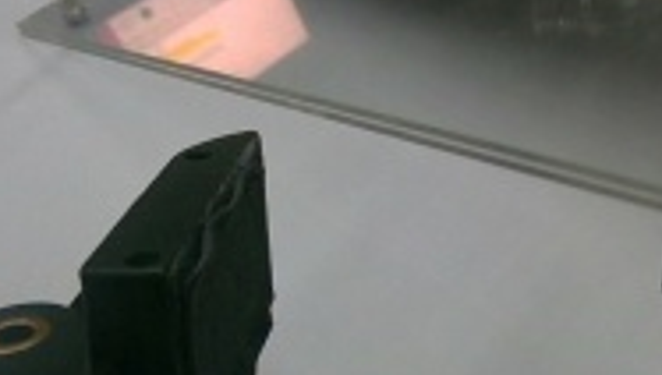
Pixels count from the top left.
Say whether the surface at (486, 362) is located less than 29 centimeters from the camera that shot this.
yes

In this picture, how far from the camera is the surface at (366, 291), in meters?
Its depth is about 0.188 meters.

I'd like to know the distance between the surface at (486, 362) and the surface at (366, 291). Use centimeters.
About 3.5 centimeters, straight-line.

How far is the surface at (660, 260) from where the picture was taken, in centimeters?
Roughly 18.5 centimeters.

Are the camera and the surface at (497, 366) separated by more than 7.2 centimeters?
yes

